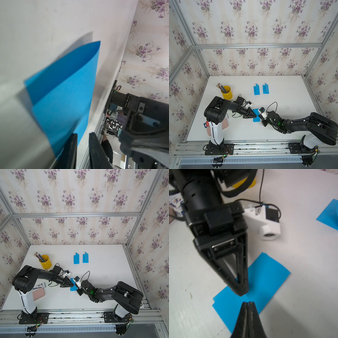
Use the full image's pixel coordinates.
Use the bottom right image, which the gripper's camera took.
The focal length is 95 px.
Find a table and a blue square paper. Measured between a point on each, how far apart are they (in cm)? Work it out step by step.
Table: pixel (315, 271), depth ≈ 16.6 cm
Blue square paper: pixel (265, 277), depth ≈ 16.2 cm
Difference across the image ≈ 8.8 cm
Depth difference = 16.6 - 16.2 = 0.4 cm
Distance = √(difference across the image² + depth difference²) = √(8.8² + 0.4²) = 8.8 cm
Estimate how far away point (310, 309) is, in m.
0.137
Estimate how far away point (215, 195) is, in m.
0.133
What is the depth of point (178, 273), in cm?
17.0
